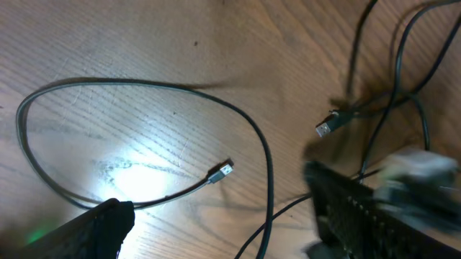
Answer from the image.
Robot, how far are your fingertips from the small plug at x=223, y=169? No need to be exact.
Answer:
180 mm
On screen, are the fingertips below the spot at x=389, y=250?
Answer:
no
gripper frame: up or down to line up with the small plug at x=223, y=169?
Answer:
down
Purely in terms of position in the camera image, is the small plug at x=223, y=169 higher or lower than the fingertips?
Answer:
higher
